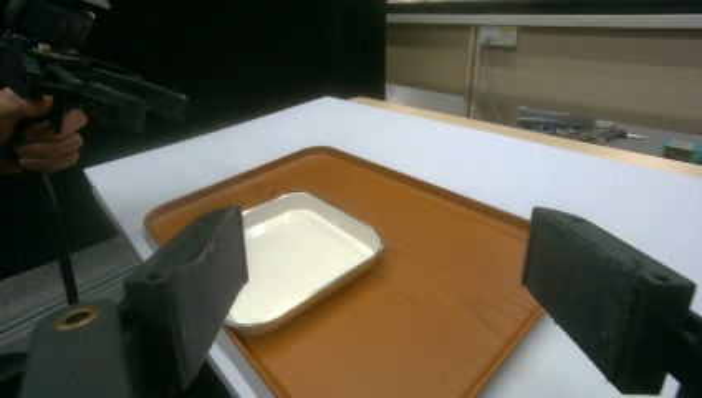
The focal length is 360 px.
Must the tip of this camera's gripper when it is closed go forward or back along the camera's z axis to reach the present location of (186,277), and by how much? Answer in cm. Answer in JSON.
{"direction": "back", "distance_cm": 4.6}

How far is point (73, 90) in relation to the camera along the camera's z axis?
27.1cm

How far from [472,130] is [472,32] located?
0.804 meters

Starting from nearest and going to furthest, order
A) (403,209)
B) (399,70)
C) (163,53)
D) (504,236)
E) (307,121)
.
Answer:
(504,236) < (403,209) < (307,121) < (163,53) < (399,70)

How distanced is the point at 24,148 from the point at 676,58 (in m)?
1.265

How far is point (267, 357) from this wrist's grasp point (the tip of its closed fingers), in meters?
0.179

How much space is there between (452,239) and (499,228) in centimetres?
5.1

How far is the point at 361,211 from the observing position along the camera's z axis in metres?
0.393

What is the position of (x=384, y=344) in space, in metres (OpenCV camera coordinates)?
(0.025, 0.099, 0.248)

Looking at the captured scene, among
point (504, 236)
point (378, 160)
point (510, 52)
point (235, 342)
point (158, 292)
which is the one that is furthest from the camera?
point (510, 52)

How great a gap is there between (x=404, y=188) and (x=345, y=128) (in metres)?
0.230

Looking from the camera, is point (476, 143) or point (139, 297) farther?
point (476, 143)

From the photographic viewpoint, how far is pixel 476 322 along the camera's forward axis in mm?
257

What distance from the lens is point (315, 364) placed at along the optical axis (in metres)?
0.239

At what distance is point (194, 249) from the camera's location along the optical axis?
0.072m

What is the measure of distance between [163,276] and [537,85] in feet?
4.232

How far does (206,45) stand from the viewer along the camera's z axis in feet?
2.944

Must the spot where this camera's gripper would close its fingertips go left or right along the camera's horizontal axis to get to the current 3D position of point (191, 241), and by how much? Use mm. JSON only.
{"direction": "left", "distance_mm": 42}

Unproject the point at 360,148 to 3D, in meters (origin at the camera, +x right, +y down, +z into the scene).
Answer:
(0.016, -0.078, 0.539)

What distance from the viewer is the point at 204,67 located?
2.997 feet

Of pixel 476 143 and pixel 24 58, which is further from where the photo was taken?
pixel 476 143

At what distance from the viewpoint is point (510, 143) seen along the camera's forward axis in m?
0.517

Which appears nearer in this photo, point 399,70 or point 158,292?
point 158,292

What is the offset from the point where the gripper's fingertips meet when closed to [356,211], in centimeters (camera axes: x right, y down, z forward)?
(-0.1, 0.4, 28.1)

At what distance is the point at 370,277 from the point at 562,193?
24.7 centimetres

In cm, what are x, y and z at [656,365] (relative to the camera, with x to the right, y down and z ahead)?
(5.5, 3.0, 6.4)

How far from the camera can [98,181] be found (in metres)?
0.510
